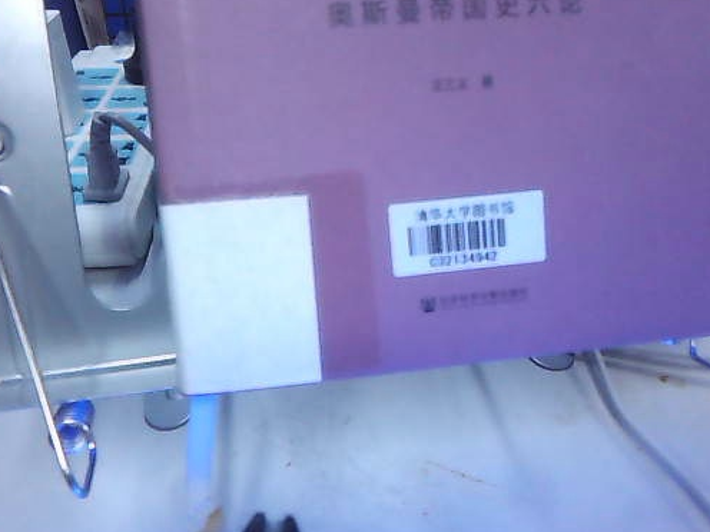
Relative to the camera, the purple book at (440, 136) sits at a depth of 15.7 centimetres.
Measured in 3D, the distance from the spot at (266, 268) to the purple book at (440, 136) is 5.2 centimetres.
In this image, the depth of the spot at (309, 353) is roughly 15.7 centimetres.
Between the spot at (342, 436) and the spot at (405, 26), the one that comes first in depth is the spot at (405, 26).
